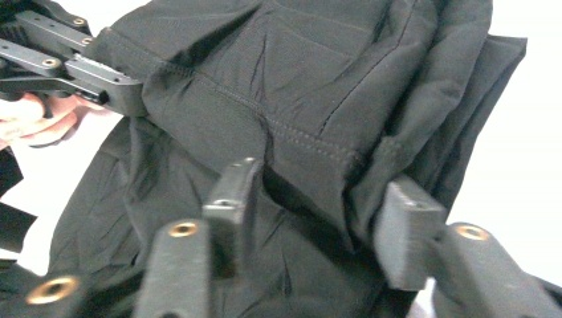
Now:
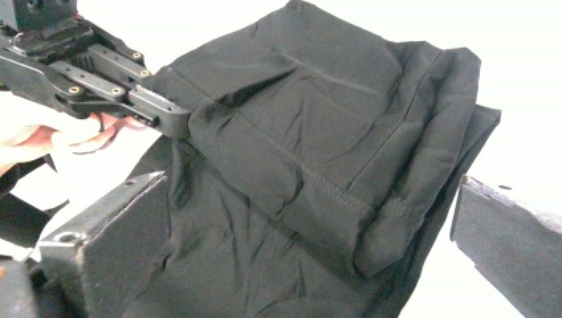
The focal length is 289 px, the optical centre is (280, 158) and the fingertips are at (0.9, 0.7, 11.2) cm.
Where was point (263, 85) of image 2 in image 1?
[223, 33]
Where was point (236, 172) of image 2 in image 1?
[201, 144]
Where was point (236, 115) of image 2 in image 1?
[197, 75]
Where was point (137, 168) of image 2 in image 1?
[96, 158]
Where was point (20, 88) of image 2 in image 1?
out of view
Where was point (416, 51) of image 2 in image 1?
out of view
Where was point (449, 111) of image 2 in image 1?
[458, 36]
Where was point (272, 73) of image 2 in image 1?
[231, 16]
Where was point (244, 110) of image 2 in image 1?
[205, 67]
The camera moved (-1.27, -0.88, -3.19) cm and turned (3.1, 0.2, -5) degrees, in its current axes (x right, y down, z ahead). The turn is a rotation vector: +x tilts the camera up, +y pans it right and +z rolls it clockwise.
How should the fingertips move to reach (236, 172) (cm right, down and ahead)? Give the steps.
Same point in image 1: (201, 144)
Lens distortion: small
Without the rotation = (201, 144) rotated by (-3.1, -0.2, 5) degrees = (201, 153)
Shift in x = 201 - 236 = -35 px
Pixels from centre = 201 - 280 = -79 px
Depth = (focal length × move right - pixels from centre × move ahead) / shift = (289 × (-1.27) - (-79) × (-3.19)) / (-35) = (-367.03 - 252.01) / (-35) = -619.04 / (-35) = 17.7 cm
Right of the camera = (x - centre x) × depth / focal length = (236 - 280) × 17.7 / 289 = -2.7 cm
Down from the camera = (y - centre y) × depth / focal length = (172 - 158) × 17.7 / 289 = 0.9 cm
Offset = (right, down, depth) - fingertips = (-2.7, 0.9, 17.7) - (0.9, 0.7, 11.2) = (-3.6, 0.2, 6.5) cm
Between the fingers? no
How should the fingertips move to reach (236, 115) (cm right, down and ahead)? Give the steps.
Same point in image 1: (197, 75)
Lens distortion: small
Without the rotation = (197, 75) rotated by (-3.1, -0.2, 5) degrees = (204, 85)
Shift in x = 204 - 236 = -32 px
Pixels from centre = 204 - 280 = -76 px
Depth = (focal length × move right - pixels from centre × move ahead) / shift = (289 × (-1.27) - (-76) × (-3.19)) / (-32) = (-367.03 - 242.44) / (-32) = -609.47 / (-32) = 19.0 cm
Right of the camera = (x - centre x) × depth / focal length = (236 - 280) × 19.0 / 289 = -2.9 cm
Down from the camera = (y - centre y) × depth / focal length = (115 - 158) × 19.0 / 289 = -2.8 cm
Offset = (right, down, depth) - fingertips = (-2.9, -2.8, 19.0) - (0.9, 0.7, 11.2) = (-3.8, -3.5, 7.8) cm
Between the fingers? no
